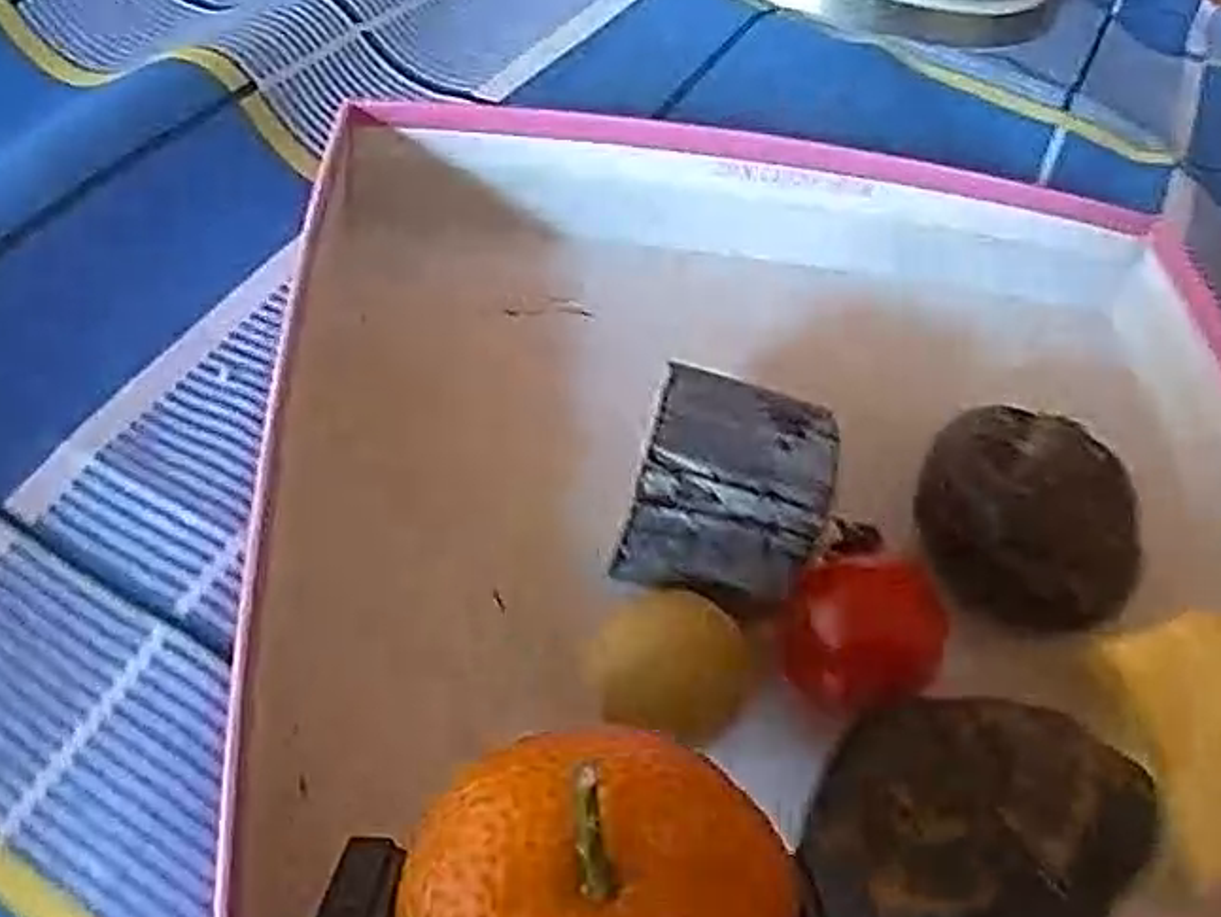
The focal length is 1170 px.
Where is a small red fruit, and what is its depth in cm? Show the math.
Pixel: (866, 617)
Opposite edges: (822, 710), (905, 556)
Span in the image = √((905 − 822)² + (710 − 556)²) = 175 px
True span ≈ 2.6 cm
Distance = focal length × true span / span in the image = 1170 × 2.6 / 175 = 17.4 cm
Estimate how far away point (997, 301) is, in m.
0.250
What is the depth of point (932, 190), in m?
0.231
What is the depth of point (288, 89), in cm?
24.7
